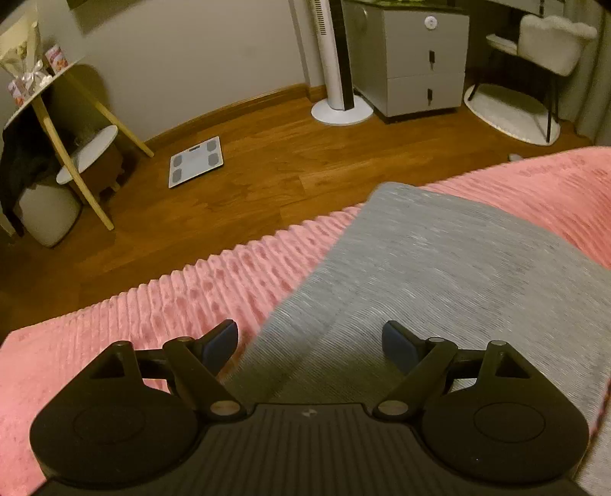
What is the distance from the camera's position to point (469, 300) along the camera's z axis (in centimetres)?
14.8

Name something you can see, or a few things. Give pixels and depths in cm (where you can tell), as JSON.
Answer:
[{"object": "white chair", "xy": [548, 45]}, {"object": "grey cabinet", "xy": [417, 57], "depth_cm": 85.3}, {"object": "side table", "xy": [45, 87]}, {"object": "grey pant leg", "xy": [439, 274], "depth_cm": 16.4}, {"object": "wooden floor", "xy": [248, 179], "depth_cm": 105.7}, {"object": "bedspread", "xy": [171, 316], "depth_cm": 19.5}]

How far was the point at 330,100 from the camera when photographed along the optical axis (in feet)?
3.842

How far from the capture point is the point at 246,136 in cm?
122.2

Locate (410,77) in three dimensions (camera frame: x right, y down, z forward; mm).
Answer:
(402, -727, 926)

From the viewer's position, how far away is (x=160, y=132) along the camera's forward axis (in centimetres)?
128.6

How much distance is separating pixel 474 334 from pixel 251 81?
4.924 ft

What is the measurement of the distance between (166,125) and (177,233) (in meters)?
0.731

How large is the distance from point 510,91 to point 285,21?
1370 millimetres

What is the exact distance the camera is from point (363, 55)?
959mm

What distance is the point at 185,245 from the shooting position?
0.941m

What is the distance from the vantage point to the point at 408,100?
3.342ft

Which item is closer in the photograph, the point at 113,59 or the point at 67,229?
the point at 113,59

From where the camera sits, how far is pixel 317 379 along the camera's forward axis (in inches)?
5.72

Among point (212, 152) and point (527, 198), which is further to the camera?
point (212, 152)

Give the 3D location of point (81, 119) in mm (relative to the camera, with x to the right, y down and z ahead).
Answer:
(-1144, -706, 967)

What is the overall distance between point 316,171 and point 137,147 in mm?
1042

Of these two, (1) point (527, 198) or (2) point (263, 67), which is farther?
(2) point (263, 67)
